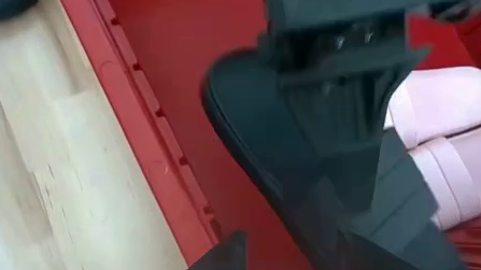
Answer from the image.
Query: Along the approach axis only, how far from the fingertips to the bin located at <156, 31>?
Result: 338 millimetres.
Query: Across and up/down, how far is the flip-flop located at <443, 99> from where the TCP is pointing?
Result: Right: 199 millimetres, then up: 2 millimetres.
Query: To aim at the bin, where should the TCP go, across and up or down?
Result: Left: 134 millimetres, then up: 76 millimetres.
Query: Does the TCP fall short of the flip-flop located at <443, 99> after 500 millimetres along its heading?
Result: No.
